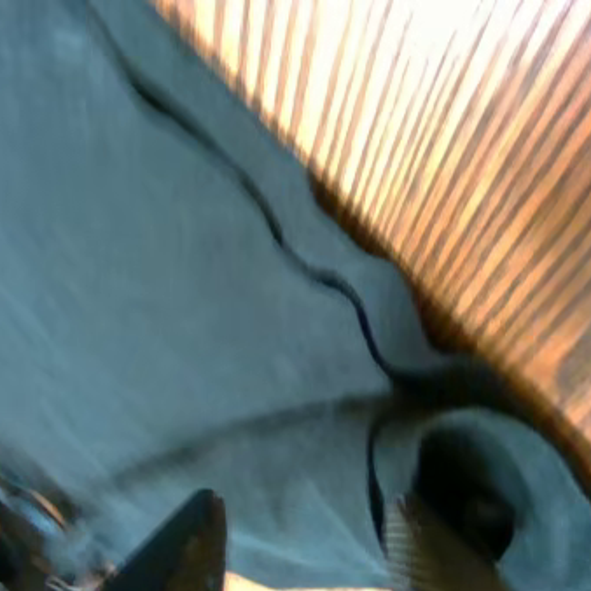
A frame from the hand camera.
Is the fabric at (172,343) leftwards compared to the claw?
Yes
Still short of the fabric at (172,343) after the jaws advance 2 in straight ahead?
Yes
